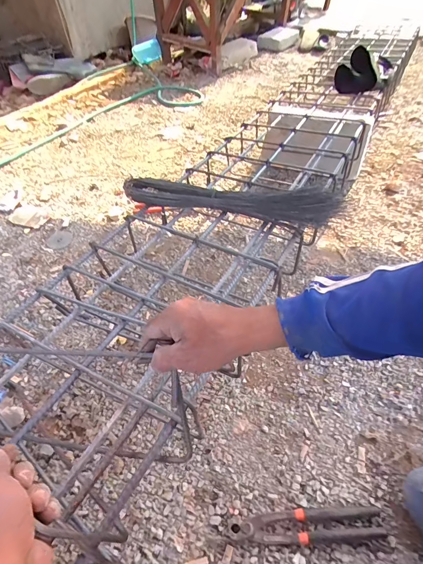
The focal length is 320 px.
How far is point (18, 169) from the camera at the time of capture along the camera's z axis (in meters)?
1.20

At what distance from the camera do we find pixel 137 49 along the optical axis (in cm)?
179.1

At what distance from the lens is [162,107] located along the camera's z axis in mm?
1512

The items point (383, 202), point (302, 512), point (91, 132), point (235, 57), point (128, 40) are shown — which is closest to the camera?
point (302, 512)

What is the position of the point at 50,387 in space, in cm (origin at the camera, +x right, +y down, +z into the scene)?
(-32.5, 21.2, 63.7)

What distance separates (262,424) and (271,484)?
9.6 cm

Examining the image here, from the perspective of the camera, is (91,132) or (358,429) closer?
(358,429)

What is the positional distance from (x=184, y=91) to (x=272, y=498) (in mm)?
1752

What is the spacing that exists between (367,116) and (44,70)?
6.150 feet

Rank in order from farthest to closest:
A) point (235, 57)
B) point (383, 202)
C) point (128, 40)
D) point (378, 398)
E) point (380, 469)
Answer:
1. point (128, 40)
2. point (235, 57)
3. point (383, 202)
4. point (378, 398)
5. point (380, 469)

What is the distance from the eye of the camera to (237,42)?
68.68 inches

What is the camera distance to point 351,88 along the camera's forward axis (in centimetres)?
116.8

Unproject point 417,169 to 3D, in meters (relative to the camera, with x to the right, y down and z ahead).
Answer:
(0.784, -0.429, 1.202)

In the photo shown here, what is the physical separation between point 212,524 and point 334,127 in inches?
40.66

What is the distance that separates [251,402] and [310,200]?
400 mm

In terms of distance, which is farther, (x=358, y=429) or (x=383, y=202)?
(x=383, y=202)

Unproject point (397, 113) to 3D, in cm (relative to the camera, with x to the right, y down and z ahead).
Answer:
(97.8, -88.6, 166.3)

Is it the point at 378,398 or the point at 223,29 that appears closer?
the point at 378,398

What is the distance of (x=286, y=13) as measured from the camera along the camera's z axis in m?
1.67

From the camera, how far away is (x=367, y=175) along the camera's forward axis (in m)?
1.17

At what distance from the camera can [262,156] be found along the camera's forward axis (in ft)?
3.71

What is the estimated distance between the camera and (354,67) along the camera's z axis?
1.00 m

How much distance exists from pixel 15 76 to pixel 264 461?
7.875 ft
